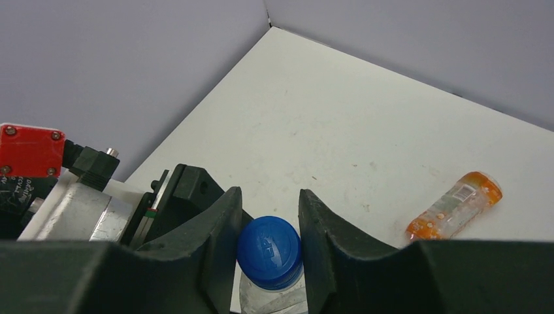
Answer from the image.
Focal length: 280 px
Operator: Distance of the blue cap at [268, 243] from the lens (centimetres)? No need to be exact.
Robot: 12 cm.
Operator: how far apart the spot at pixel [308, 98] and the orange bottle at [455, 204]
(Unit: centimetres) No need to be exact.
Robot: 40 cm.
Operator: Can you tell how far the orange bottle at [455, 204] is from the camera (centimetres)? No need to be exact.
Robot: 49 cm.
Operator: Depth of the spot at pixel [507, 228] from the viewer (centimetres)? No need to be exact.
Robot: 51 cm.
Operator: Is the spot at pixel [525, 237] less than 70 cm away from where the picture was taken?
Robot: Yep.
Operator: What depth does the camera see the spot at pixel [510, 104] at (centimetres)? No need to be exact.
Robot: 60 cm.
